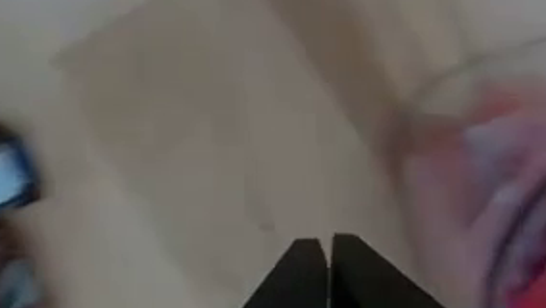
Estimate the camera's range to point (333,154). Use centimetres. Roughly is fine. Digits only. 21
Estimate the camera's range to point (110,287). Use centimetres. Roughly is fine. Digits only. 21
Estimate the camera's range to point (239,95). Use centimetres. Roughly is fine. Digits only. 20
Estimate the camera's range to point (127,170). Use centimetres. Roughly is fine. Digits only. 20
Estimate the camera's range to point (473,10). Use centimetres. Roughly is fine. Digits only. 20
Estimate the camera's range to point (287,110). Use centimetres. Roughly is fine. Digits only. 20
